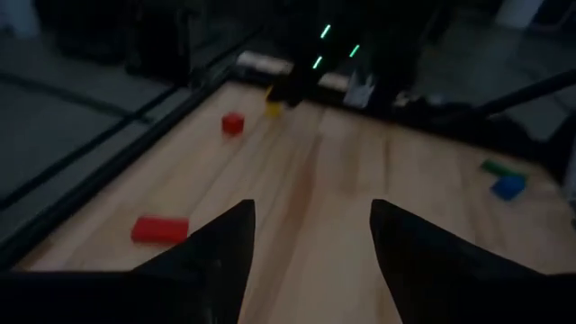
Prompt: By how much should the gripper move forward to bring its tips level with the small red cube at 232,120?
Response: Ignoring sideways offset, the small red cube at 232,120 is ahead of the fingertips along the approach axis by 42.5 cm.

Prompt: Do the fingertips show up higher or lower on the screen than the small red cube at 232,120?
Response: In the image, the fingertips appear lower than the small red cube at 232,120.

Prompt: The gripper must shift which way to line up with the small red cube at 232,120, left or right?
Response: Measured against the claw, the small red cube at 232,120 lies left.

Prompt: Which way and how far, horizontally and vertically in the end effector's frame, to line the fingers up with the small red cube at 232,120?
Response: The in-plane displacement from the gripper axis to the small red cube at 232,120 amounts to 11.5 cm left and 4.8 cm down.

